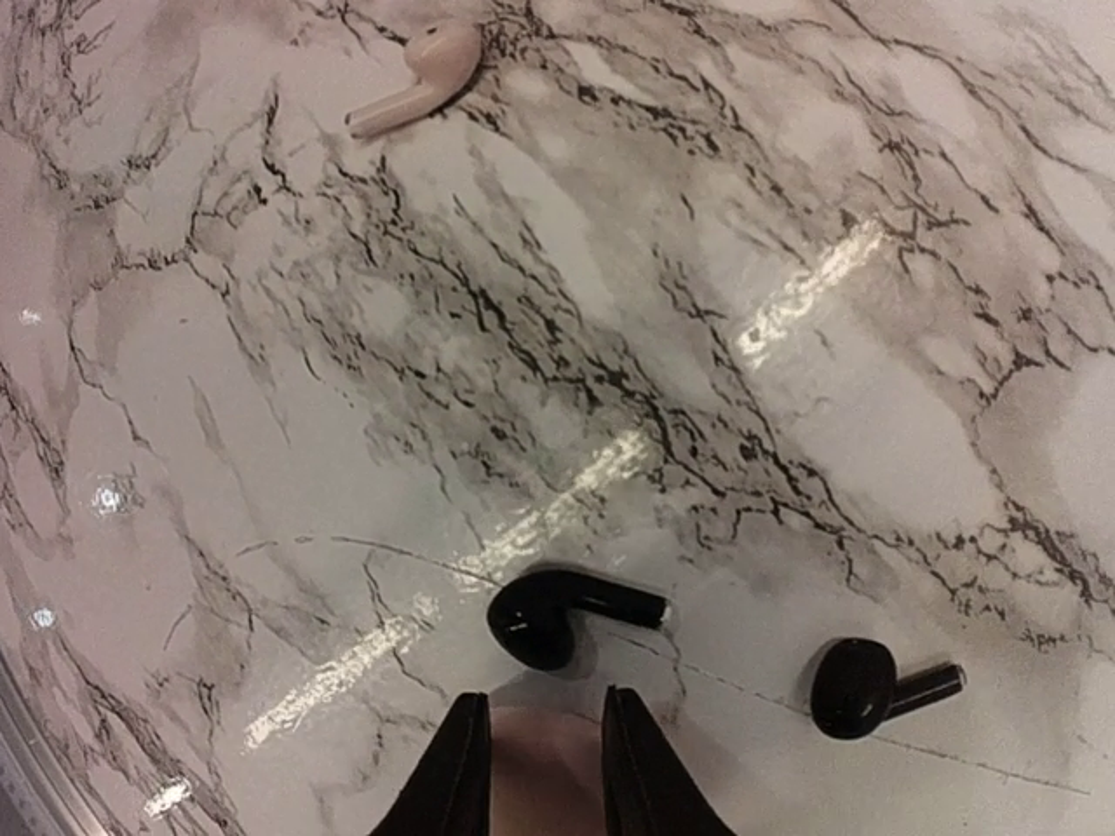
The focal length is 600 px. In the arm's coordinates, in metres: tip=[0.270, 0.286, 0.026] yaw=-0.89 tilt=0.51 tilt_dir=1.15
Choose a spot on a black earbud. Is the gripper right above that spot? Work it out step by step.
Black earbud: at (528, 613)
Where the gripper would land: (567, 681)
Error right in the picture ≈ -0.005 m
Error up in the picture ≈ 0.017 m
Picture right, in the arm's axes = (cos(yaw), sin(yaw)) = (cos(-0.89), sin(-0.89)) = (0.629, -0.777)
Picture up, in the arm's axes = (-sin(yaw), cos(yaw)) = (0.777, 0.629)
Move = error right × picture right + error up × picture up = -0.005 × (0.629, -0.777) + 0.017 × (0.777, 0.629) = (0.010, 0.015) m
Goal = tip + move = (0.270, 0.286) + (0.010, 0.015) = (0.280, 0.301) m
Distance to move = √(0.010² + 0.015²) = 0.018 m
Lined up (within 0.02 m)? 0.018 < 0.02, so yes
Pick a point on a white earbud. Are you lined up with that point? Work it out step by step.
White earbud: at (443, 56)
Where the gripper would land: (567, 681)
Error right in the picture ≈ -0.020 m
Error up in the picture ≈ 0.119 m
Picture right, in the arm's axes = (cos(yaw), sin(yaw)) = (cos(-0.89), sin(-0.89)) = (0.629, -0.777)
Picture up, in the arm's axes = (-sin(yaw), cos(yaw)) = (0.777, 0.629)
Move = error right × picture right + error up × picture up = -0.020 × (0.629, -0.777) + 0.119 × (0.777, 0.629) = (0.080, 0.090) m
Goal = tip + move = (0.270, 0.286) + (0.080, 0.090) = (0.350, 0.376) m
Distance to move = √(0.080² + 0.090²) = 0.120 m
Lined up (within 0.02 m)? 0.120 ≥ 0.02, so no
